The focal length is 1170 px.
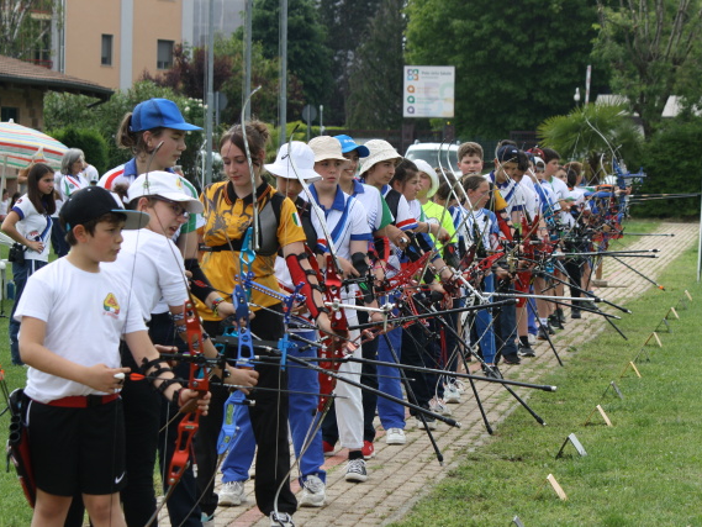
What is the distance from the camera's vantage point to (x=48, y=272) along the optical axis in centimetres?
417

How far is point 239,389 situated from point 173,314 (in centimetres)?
59

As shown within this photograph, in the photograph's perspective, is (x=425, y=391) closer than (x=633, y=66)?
Yes

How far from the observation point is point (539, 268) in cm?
1066

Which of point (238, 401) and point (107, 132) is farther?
point (107, 132)

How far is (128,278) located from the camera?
4.63 meters

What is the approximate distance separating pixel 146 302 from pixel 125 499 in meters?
0.81

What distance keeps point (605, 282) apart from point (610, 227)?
4155 millimetres

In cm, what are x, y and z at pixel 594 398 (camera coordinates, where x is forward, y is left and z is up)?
(947, -198, -110)

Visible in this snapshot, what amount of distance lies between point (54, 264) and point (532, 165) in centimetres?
877

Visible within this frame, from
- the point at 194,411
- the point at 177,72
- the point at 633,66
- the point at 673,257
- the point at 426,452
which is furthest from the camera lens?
the point at 177,72

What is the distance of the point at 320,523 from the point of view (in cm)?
594

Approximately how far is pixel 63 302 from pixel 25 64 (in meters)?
26.6

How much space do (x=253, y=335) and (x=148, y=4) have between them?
180 feet

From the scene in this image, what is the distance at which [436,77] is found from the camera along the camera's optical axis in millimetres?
52110

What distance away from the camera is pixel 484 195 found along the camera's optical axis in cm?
885

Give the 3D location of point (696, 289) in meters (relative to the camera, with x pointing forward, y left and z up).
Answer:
(17.59, -5.23, -0.39)

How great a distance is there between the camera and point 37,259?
10813 mm

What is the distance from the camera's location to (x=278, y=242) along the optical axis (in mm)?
5571

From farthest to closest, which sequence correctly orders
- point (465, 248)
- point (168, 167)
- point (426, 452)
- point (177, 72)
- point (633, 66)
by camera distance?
point (177, 72), point (633, 66), point (465, 248), point (426, 452), point (168, 167)

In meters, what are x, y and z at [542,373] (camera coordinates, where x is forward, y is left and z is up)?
(10.88, -1.79, -1.03)

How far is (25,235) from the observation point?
35.3 feet

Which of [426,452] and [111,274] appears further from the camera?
[426,452]
